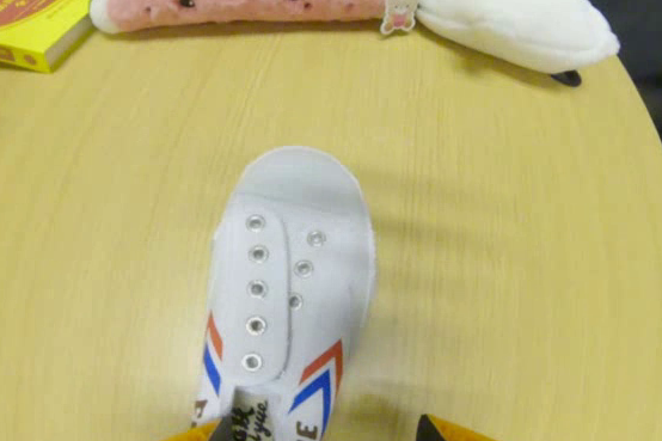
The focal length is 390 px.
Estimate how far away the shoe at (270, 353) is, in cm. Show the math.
True size ≈ 6.7 cm
Opposite edges: (203, 346), (345, 362)
Apparent size = √((345 − 203)² + (362 − 346)²) = 143 px
Distance from the camera = focal length × true size / apparent size = 390 × 6.7 / 143 = 18.3 cm
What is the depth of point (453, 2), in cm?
23.8
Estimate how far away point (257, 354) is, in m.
0.165
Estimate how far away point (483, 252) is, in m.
0.230
